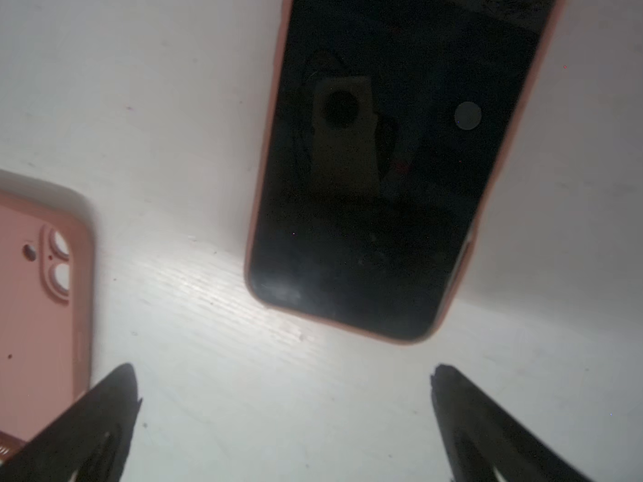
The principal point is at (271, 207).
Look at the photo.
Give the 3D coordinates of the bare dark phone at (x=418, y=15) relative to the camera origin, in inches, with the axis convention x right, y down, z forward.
(1.6, -2.0, 3.5)
